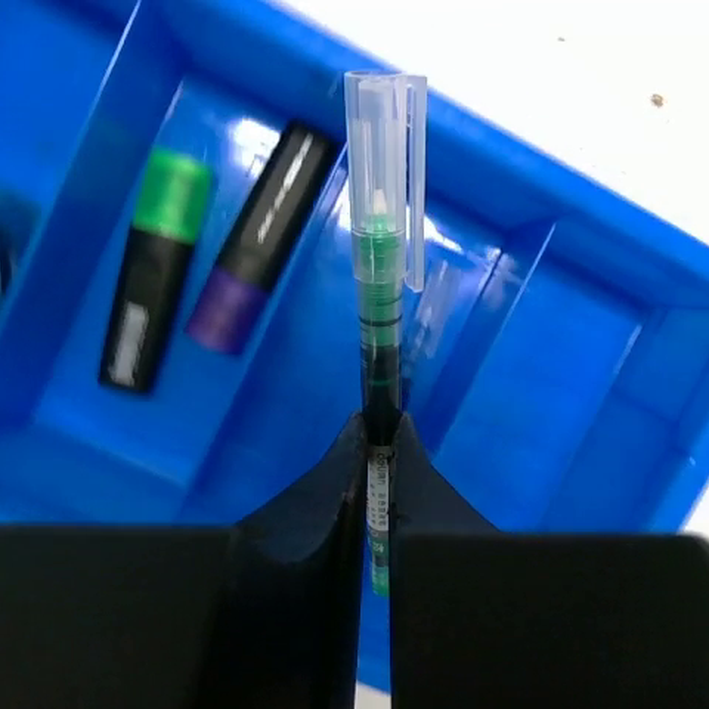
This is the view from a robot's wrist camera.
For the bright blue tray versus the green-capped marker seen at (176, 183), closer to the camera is the green-capped marker.
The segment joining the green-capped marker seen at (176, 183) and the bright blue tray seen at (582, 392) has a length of 8.3 inches.
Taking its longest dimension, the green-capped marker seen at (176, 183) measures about 4.1 inches.
